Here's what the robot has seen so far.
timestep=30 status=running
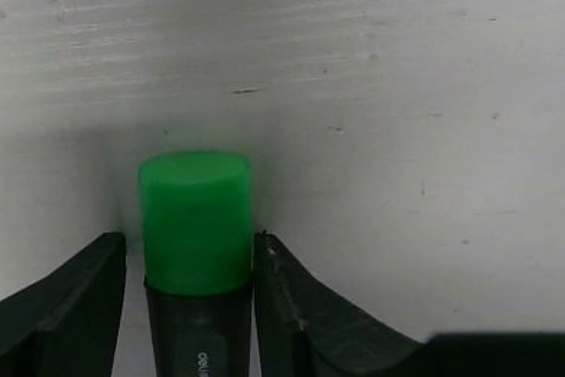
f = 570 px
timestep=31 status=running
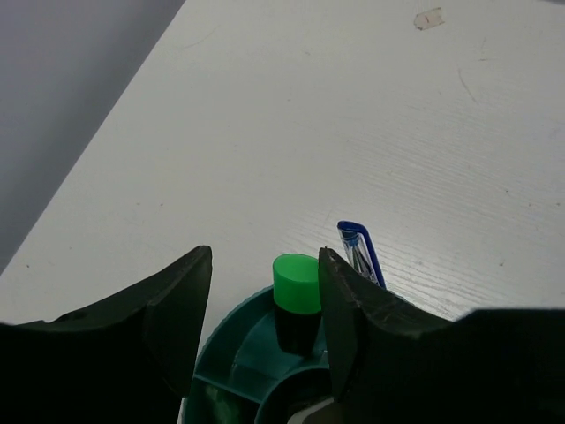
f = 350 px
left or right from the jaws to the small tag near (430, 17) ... Right
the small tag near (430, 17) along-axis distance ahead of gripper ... 28.8 centimeters
